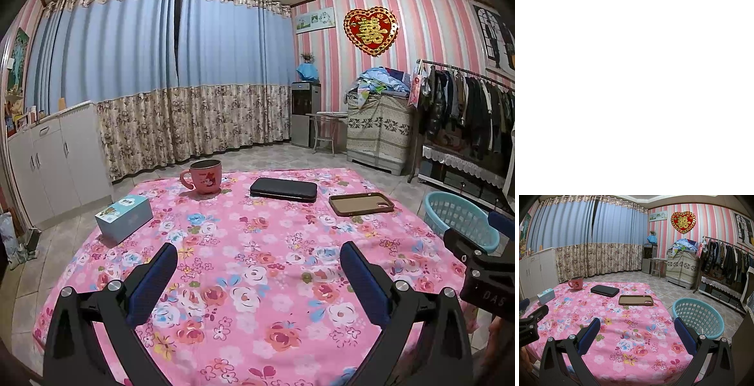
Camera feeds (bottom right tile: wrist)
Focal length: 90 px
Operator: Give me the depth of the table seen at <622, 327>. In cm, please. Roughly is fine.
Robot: Approx. 24 cm
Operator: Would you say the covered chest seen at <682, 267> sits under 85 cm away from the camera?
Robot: No
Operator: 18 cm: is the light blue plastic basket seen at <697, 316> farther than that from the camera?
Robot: Yes
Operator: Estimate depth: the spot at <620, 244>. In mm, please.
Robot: Approx. 2483 mm
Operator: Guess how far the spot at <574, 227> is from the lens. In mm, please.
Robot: Approx. 1415 mm
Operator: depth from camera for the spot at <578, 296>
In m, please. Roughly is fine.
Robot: Approx. 0.39 m
